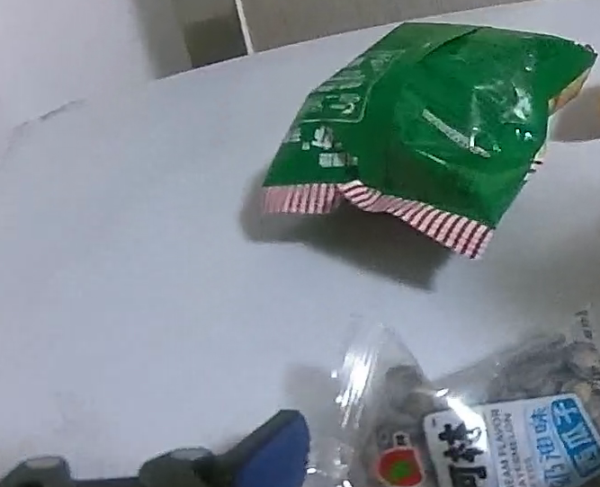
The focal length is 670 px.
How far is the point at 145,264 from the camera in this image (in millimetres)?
285

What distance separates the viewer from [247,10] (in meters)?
0.552

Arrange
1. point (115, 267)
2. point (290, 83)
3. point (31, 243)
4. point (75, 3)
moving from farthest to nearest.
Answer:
1. point (75, 3)
2. point (290, 83)
3. point (31, 243)
4. point (115, 267)

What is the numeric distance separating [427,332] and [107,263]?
155 mm

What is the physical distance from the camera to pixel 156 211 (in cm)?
32.0

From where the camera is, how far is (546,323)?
19.9 cm

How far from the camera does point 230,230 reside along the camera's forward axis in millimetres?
291

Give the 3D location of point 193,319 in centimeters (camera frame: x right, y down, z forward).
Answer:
(-4.0, 2.8, 24.7)

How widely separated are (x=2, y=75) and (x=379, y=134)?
0.503m

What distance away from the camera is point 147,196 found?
0.336 metres

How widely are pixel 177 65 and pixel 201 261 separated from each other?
15.49 inches

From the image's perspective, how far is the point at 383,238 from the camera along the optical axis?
10.13 inches

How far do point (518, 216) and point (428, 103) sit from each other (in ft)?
0.185

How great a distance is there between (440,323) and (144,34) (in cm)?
49.5

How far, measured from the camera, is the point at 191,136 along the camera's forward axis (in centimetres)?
38.6

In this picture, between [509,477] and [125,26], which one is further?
[125,26]

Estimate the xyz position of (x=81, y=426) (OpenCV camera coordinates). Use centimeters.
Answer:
(-7.7, 6.0, 21.5)

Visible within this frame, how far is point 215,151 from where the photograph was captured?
1.184 feet

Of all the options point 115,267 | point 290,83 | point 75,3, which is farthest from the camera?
point 75,3

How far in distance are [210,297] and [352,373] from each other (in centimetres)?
7.7

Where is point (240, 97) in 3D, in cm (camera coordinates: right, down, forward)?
(-4.0, -9.1, 41.7)

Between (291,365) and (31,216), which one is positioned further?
(31,216)

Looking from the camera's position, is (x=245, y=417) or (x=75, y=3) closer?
(x=245, y=417)
